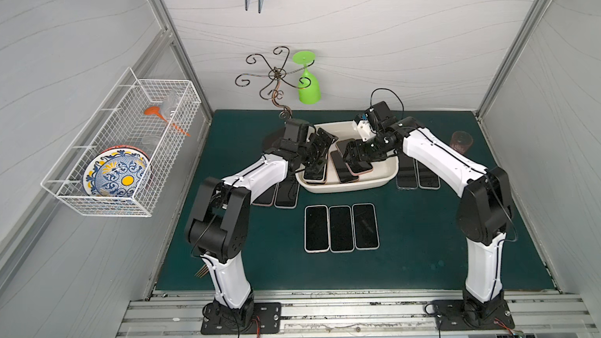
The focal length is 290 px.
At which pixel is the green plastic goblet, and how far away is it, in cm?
(309, 92), 101.5 cm
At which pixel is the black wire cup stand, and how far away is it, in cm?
(271, 90), 84.3 cm
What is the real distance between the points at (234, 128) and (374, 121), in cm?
71.9
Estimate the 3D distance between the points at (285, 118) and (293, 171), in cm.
36.8
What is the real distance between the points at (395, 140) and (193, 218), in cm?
44.7
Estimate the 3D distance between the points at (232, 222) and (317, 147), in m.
0.398
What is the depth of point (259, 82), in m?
0.880
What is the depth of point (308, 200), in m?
0.976
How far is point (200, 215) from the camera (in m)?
0.504
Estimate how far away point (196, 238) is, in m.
0.499
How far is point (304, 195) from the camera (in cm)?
98.1
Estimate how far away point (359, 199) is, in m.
0.989
